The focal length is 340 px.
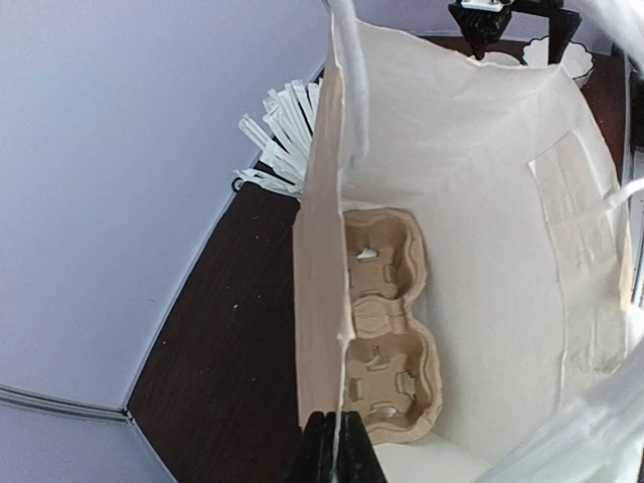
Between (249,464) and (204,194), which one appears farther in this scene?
(204,194)

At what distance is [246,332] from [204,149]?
0.395 metres

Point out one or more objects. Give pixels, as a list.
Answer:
- cardboard cup carrier (387, 332)

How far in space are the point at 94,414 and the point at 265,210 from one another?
2.016ft

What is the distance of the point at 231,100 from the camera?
26.54 inches

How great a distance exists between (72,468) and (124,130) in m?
0.635

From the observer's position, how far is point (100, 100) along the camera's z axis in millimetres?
463

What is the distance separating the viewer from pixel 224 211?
28.41 inches

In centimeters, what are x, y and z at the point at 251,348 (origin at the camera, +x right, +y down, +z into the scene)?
(-13.4, 16.2, 54.2)

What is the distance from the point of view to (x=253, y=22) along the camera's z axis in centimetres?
63.5

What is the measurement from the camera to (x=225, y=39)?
60.6 cm

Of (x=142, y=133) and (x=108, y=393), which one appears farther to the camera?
(x=108, y=393)

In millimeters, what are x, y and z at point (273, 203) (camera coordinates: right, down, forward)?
(-114, -95, 657)

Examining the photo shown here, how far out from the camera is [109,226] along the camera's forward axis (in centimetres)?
55.4

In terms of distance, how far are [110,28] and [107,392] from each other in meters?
0.761

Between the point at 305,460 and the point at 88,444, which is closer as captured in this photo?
the point at 305,460

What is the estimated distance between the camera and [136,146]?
55.0 centimetres

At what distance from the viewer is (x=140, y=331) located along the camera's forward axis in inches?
26.16
